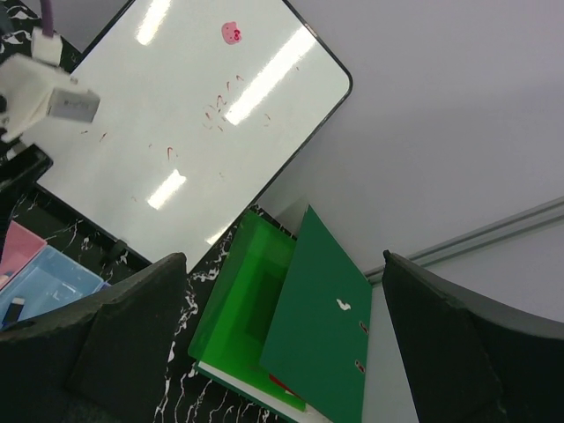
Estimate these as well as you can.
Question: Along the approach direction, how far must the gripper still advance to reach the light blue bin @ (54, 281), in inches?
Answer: 5.4 inches from the fingertips.

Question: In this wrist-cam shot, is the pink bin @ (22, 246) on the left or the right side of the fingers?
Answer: left

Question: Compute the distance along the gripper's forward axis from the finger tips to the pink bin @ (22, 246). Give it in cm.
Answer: The pink bin @ (22, 246) is 15.3 centimetres ahead.

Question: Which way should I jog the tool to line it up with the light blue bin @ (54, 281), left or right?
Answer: left

